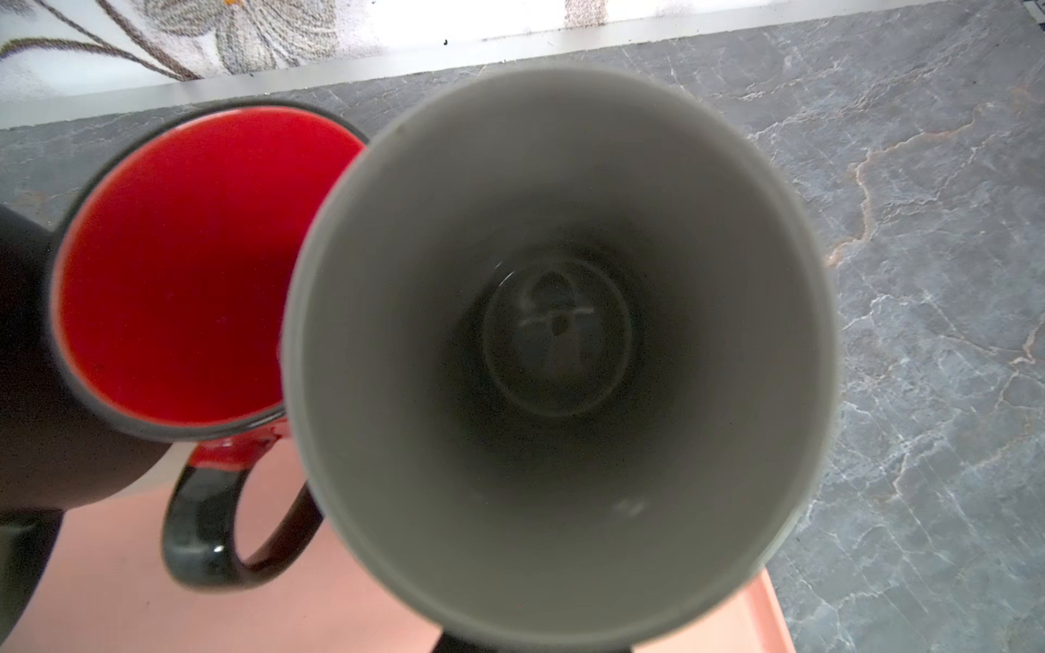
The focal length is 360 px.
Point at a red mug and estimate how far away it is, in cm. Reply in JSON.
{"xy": [176, 252], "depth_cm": 10.7}
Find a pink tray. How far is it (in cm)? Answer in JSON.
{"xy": [106, 604], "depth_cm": 14.2}
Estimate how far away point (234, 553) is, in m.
0.084
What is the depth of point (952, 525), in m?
0.164
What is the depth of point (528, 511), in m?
0.072
